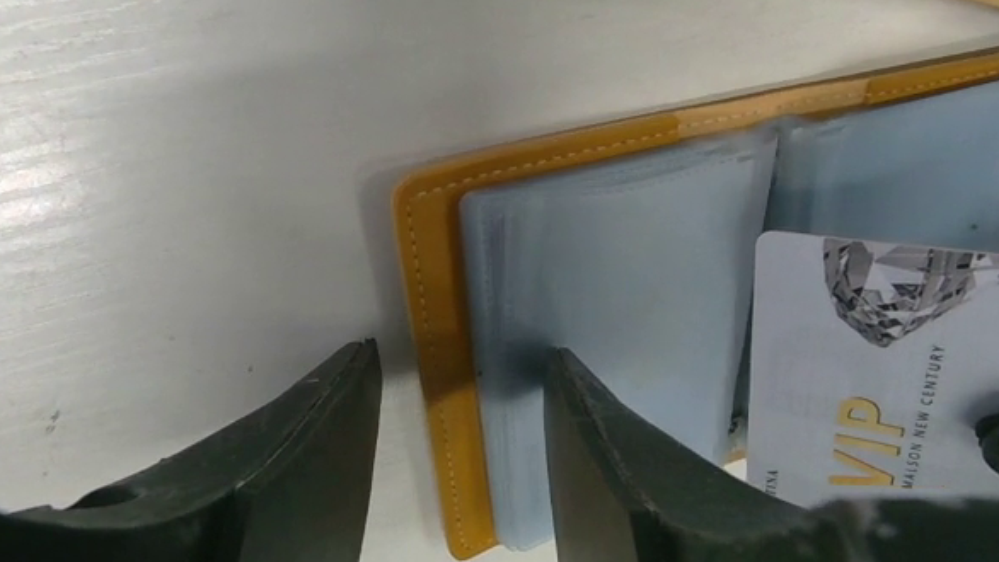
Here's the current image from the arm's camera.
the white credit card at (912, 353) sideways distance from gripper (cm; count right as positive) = 8.6
